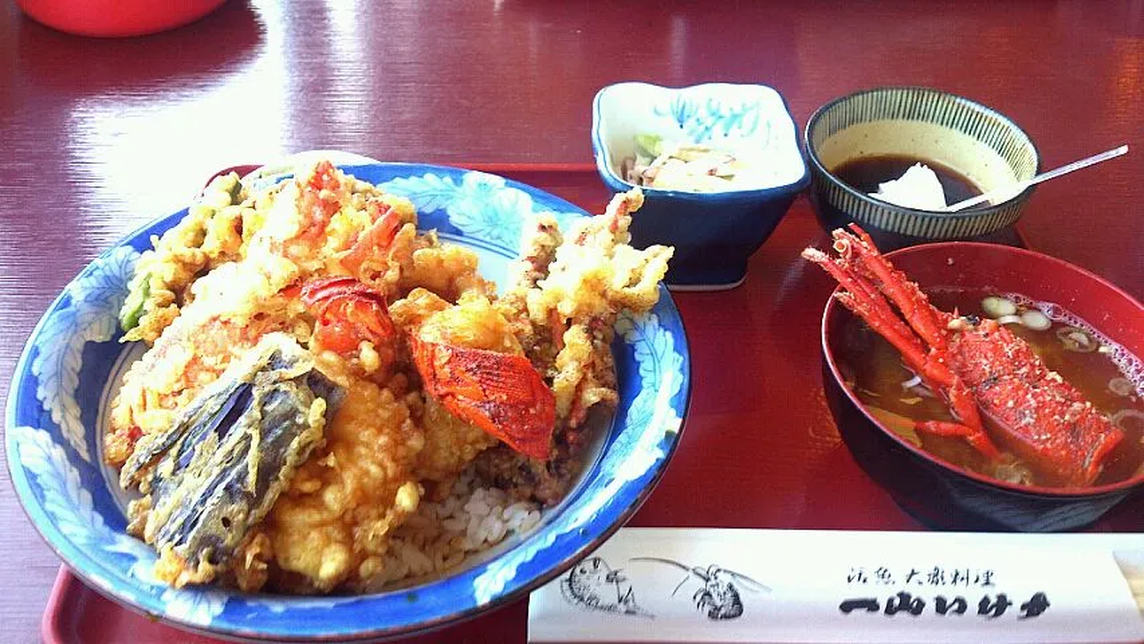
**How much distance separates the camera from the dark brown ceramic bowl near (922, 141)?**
45.7 cm

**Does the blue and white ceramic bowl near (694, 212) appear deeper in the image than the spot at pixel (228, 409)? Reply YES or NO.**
YES

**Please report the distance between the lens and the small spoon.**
40.9 cm

